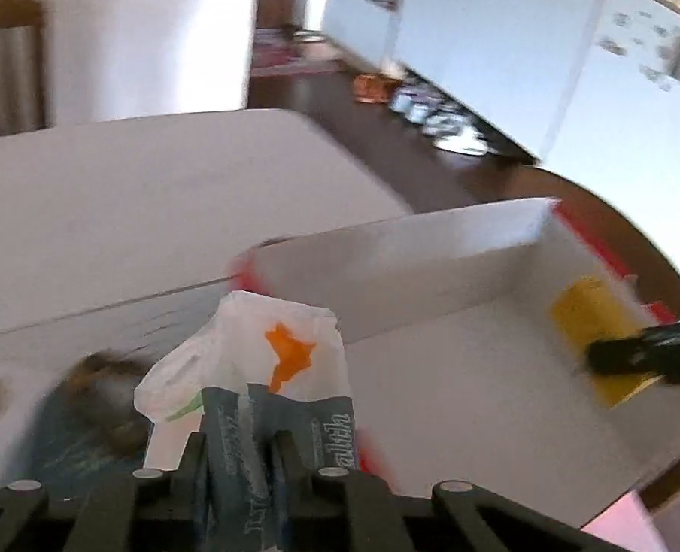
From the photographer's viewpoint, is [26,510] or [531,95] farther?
[531,95]

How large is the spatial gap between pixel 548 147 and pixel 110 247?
6.473ft

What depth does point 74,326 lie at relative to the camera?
378mm

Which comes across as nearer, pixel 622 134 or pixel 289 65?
pixel 622 134

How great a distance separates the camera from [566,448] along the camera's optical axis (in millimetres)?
394

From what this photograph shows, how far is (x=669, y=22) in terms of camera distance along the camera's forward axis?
58.10 inches

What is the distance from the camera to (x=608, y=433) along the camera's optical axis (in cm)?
41.6

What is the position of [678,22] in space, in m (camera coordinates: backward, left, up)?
(-1.451, -1.134, 0.819)

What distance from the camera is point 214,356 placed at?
0.150 meters

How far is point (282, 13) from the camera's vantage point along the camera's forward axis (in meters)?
3.065

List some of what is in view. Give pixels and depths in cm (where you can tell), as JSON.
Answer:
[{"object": "tabletop", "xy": [18, 231], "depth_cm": 43.7}, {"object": "crinkly white-and-blue plastic pouch", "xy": [256, 389]}]

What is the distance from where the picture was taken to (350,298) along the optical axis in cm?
38.8

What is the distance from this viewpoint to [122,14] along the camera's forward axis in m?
1.137

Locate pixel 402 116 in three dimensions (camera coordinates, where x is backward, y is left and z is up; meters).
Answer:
(-2.584, -0.311, 0.746)

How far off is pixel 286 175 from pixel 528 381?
0.318 m

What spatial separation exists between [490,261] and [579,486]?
0.192 metres

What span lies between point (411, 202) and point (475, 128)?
61.8 cm
